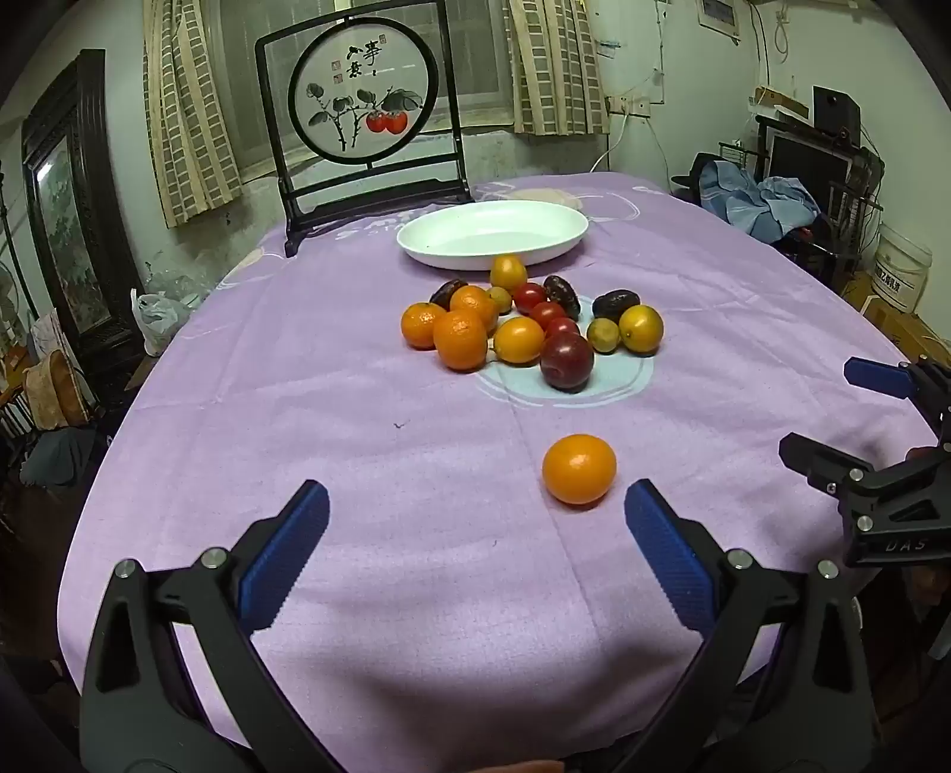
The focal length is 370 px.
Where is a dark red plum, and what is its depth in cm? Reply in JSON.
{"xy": [566, 360], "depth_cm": 23.5}
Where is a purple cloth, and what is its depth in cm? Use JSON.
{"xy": [357, 417], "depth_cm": 25.2}
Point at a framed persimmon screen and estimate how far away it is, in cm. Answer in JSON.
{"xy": [360, 113], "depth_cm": 50.8}
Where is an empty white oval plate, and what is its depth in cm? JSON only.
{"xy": [494, 233], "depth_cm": 50.4}
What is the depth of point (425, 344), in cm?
30.0
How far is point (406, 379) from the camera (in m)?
0.279
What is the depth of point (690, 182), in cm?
106.4
